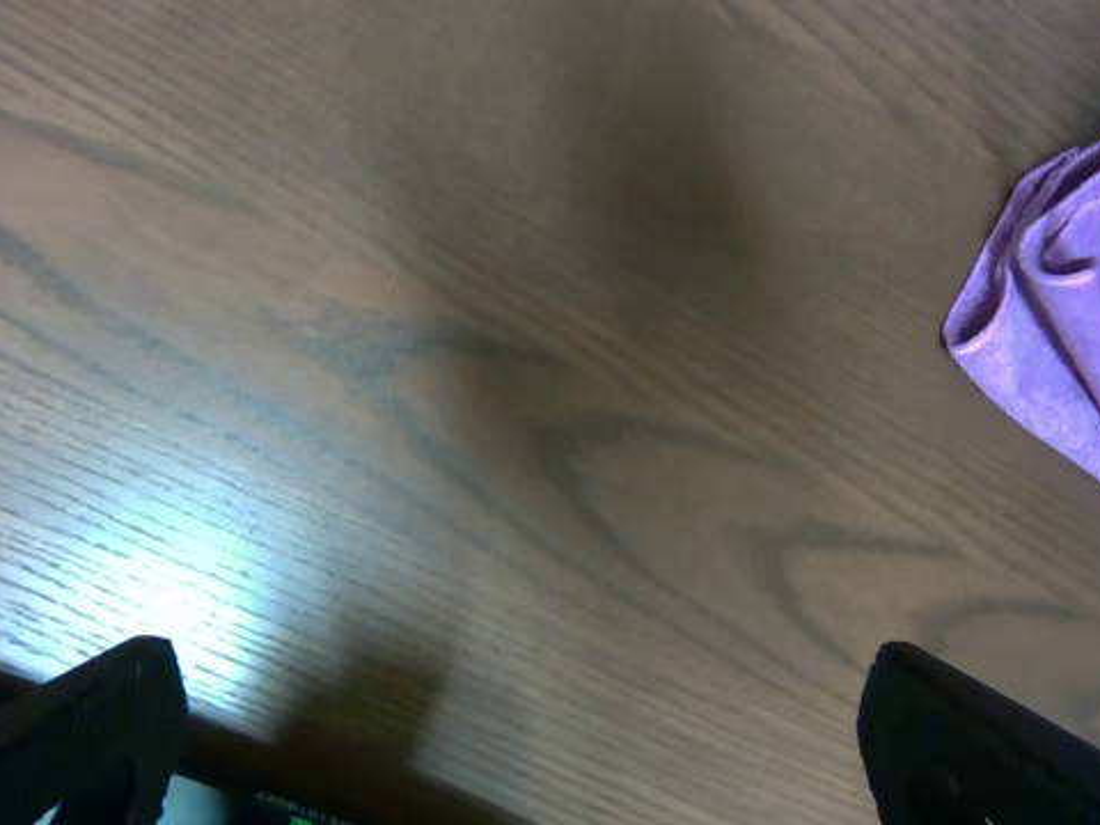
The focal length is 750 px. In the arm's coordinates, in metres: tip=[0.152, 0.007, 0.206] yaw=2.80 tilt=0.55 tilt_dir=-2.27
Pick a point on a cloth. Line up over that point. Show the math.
Cloth: pixel (1091, 331)
Going straight down, the gripper lands at: (400, 521)
Offset right in the picture ≈ 0.330 m
Offset up in the picture ≈ 0.090 m
Picture right, in the arm's axes = (cos(yaw), sin(yaw)) = (cos(2.80), sin(2.80)) = (-0.942, 0.335)
Picture up, in the arm's axes = (-sin(yaw), cos(yaw)) = (-0.335, -0.942)
Move = offset right * picture right + offset up * picture up = 0.330 * (-0.942, 0.335) + 0.090 * (-0.335, -0.942) = (-0.341, 0.026) m
New position = tip + move = (0.152, 0.007) + (-0.341, 0.026) = (-0.189, 0.033) m
Distance to move = sqrt((-0.341)^2 + 0.026^2) = 0.342 m
Lined up before moving (within 0.02 m)? 0.342 >= 0.02, so no
